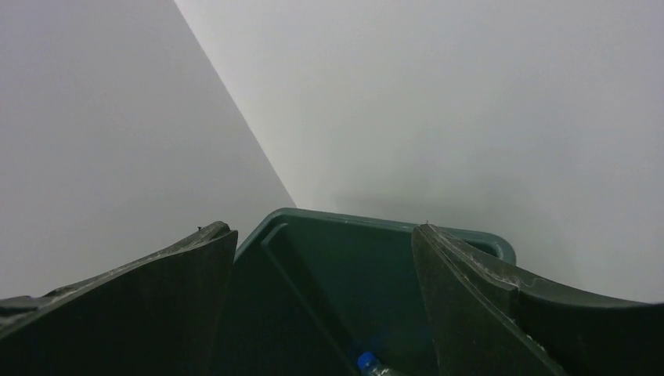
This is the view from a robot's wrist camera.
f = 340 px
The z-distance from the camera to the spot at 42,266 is 0.339 metres.
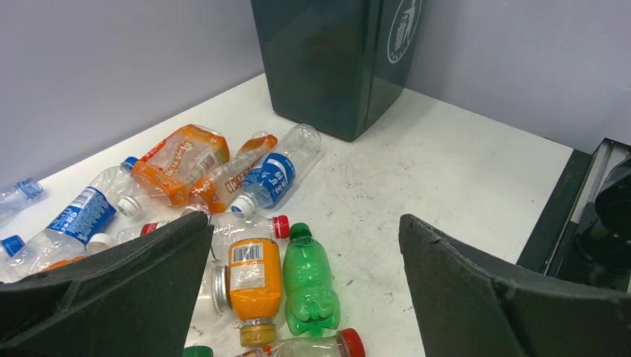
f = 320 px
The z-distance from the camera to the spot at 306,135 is 0.572 metres.
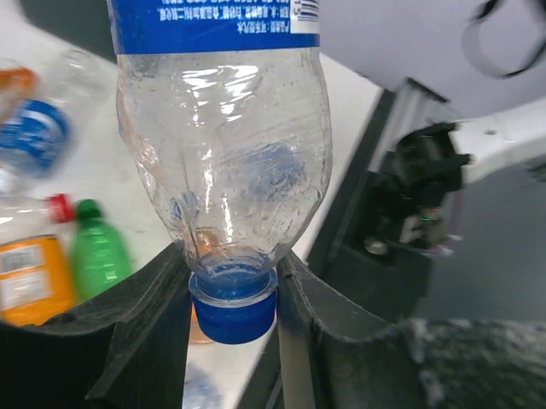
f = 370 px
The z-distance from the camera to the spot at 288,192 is 0.094 metres.
